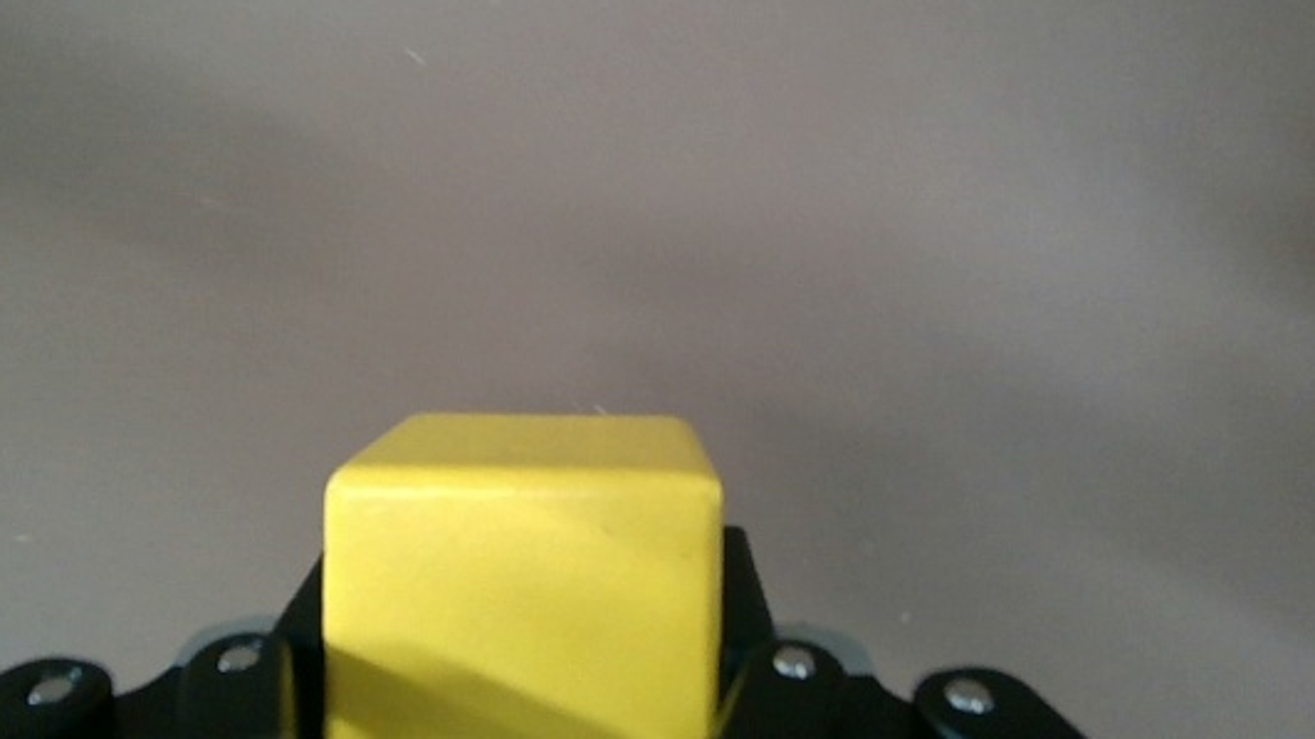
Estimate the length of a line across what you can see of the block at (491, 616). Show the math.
True size ≈ 5.0 cm
Edge pixels: (325, 616), (718, 616)
Size in pixels = 718 - 325 = 393 px
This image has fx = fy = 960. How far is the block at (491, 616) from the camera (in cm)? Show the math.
Distance from the camera = focal length * true size / size in pixels = 960 * 5.0 / 393 = 12.2 cm
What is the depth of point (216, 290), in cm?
35.9
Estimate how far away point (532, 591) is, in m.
0.120
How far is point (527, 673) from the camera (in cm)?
12.0
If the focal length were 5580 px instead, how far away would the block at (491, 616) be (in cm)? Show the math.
Distance from the camera = focal length * true size / size in pixels = 5580 * 5.0 / 393 = 71.0 cm
